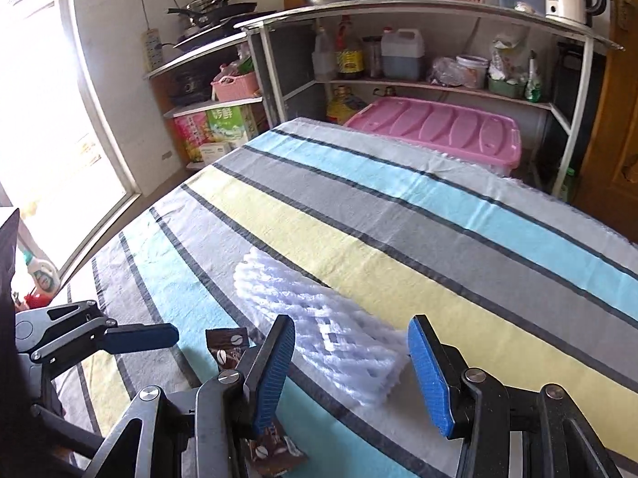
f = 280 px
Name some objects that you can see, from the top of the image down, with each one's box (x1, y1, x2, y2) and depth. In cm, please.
1. black frying pan: [174, 10, 276, 52]; 70.4 cm
2. cooking oil bottle: [336, 15, 364, 80]; 90.0 cm
3. clear plastic container: [312, 27, 338, 81]; 95.1 cm
4. clear plastic container: [381, 28, 425, 81]; 83.3 cm
5. white plastic jug: [381, 29, 425, 59]; 80.5 cm
6. clear plastic container: [362, 35, 383, 78]; 88.2 cm
7. white bucket: [456, 55, 490, 89]; 78.5 cm
8. pink plastic basket: [211, 71, 259, 102]; 84.8 cm
9. cooking oil bottle: [327, 86, 366, 125]; 111.5 cm
10. pink plastic storage box: [345, 97, 521, 176]; 67.8 cm
11. brown coffee packet: [206, 327, 308, 477]; 10.2 cm

